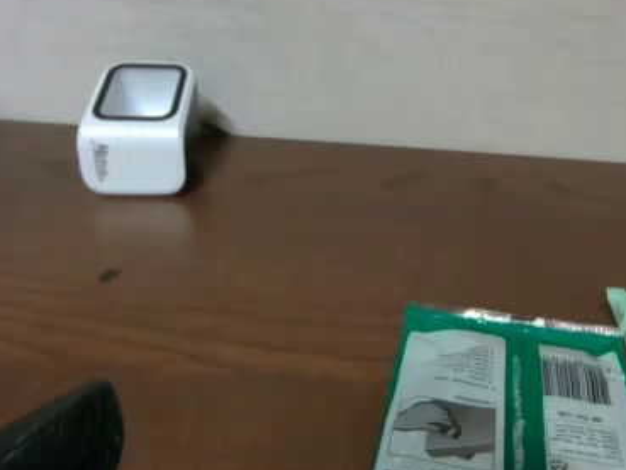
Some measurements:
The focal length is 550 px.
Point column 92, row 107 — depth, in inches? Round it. 20 inches.
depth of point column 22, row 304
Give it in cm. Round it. 39 centimetres.
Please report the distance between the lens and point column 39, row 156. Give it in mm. 587 millimetres.
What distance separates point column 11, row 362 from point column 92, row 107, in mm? 250 millimetres.
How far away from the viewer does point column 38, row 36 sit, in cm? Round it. 62 centimetres.
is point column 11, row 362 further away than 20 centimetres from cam Yes.
